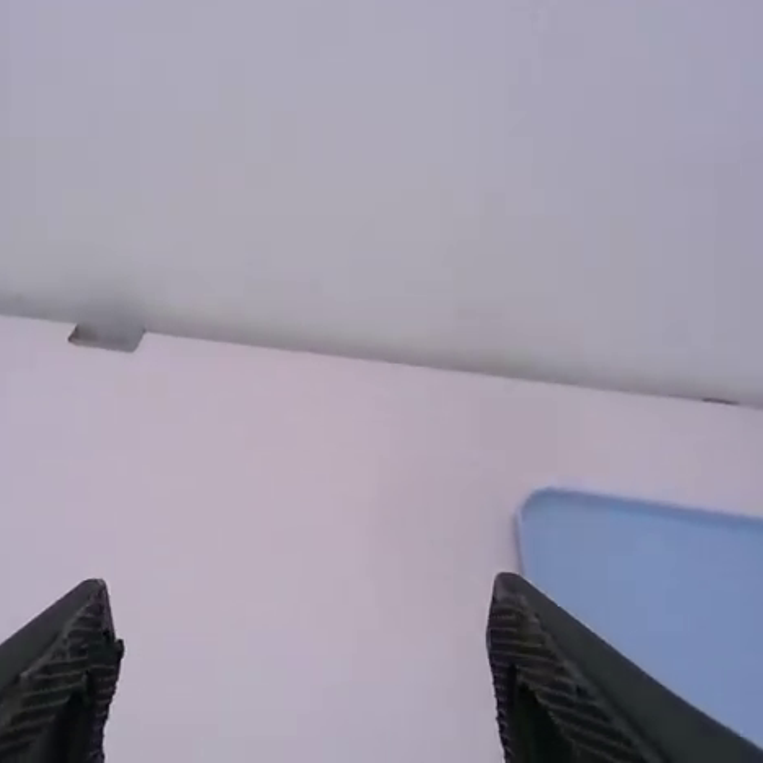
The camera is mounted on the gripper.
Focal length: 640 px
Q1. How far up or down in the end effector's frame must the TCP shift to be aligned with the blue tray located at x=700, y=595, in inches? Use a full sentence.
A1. For the arm to point straight at the blue tray located at x=700, y=595, its up/down shift in the gripper frame is 9.4 in down.

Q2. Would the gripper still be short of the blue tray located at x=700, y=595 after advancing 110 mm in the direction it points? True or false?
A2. True

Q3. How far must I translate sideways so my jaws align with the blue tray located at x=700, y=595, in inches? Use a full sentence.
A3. The lateral offset of the blue tray located at x=700, y=595 from the gripper fingertips is 10.4 in right.

